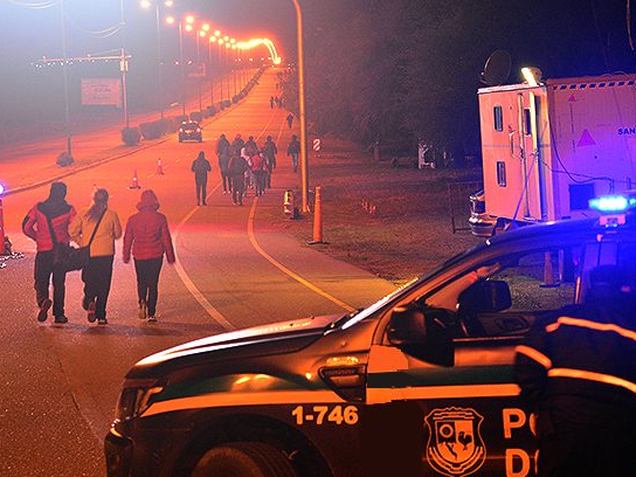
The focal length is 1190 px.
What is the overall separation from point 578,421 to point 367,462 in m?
1.05

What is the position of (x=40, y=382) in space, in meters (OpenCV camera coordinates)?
(-2.47, 1.28, 10.61)

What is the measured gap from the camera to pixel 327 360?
5.11 meters

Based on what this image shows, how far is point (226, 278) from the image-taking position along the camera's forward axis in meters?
18.8

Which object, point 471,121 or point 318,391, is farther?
point 471,121

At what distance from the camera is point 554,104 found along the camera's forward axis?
1596 centimetres

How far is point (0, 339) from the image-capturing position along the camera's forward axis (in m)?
13.3

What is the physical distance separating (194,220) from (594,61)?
11399 millimetres

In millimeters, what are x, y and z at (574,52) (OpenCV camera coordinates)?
(6787, -4933, 31204)

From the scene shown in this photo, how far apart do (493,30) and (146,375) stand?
29.3 m

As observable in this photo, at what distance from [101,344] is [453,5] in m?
26.8

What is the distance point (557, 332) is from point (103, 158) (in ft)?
203

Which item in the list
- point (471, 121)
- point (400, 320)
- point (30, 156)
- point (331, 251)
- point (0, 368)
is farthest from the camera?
point (30, 156)

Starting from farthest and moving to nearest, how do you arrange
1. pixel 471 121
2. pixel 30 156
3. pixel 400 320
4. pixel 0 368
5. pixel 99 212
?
pixel 30 156 > pixel 471 121 > pixel 99 212 > pixel 0 368 > pixel 400 320

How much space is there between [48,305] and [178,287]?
12.1 feet

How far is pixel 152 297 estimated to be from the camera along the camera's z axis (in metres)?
14.4

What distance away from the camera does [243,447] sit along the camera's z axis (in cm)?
521

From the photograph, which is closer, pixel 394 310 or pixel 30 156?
pixel 394 310

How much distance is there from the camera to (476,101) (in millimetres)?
36640

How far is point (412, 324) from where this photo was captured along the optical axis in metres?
4.84

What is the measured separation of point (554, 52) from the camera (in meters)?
31.6

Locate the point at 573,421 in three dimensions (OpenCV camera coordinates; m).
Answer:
(0.93, 0.67, 4.30)

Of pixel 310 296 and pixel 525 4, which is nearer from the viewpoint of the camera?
pixel 310 296
